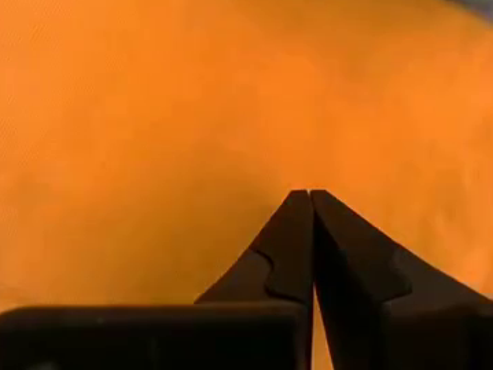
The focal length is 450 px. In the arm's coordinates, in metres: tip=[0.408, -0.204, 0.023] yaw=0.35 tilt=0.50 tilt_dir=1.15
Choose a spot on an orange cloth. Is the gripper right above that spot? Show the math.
Orange cloth: pixel (136, 94)
Going straight down, the gripper lands at: (277, 195)
Error right in the image ≈ -0.039 m
Error up in the image ≈ 0.028 m
Image right, in the arm's axes = (cos(yaw), sin(yaw)) = (cos(0.35), sin(0.35)) = (0.939, 0.343)
Image up, in the arm's axes = (-sin(yaw), cos(yaw)) = (-0.343, 0.939)
Move = error right × image right + error up × image up = -0.039 × (0.939, 0.343) + 0.028 × (-0.343, 0.939) = (-0.046, 0.013) m
Goal = tip + move = (0.408, -0.204) + (-0.046, 0.013) = (0.362, -0.191) m
Length of the move = √((-0.046)² + 0.013²) = 0.048 m
Lined up (within 0.02 m)? 0.048 ≥ 0.02, so no
